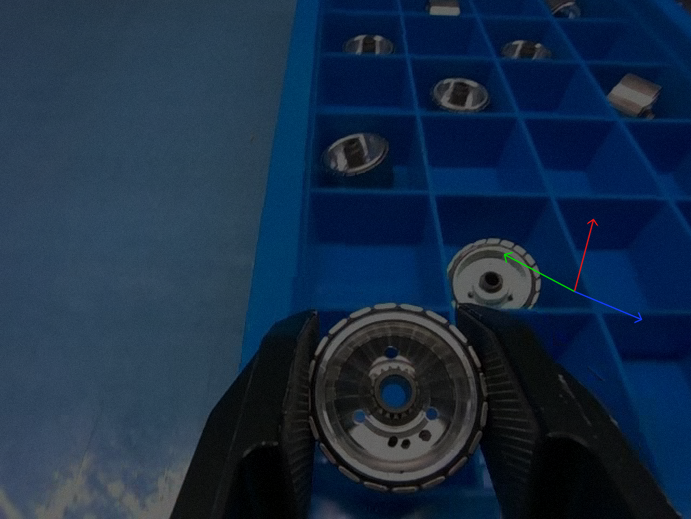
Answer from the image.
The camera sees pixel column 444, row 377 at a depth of 9.0 cm.
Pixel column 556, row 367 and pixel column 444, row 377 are 2.4 cm apart.
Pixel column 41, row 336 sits 17.3 cm from the camera.
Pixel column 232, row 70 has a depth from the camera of 29.2 cm.
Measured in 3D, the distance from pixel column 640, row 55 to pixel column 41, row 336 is 36.4 cm.
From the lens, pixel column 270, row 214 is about 14.5 cm away.
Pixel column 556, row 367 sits 7.2 cm from the camera.
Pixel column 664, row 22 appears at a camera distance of 25.2 cm.
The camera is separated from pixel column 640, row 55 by 26.6 cm.
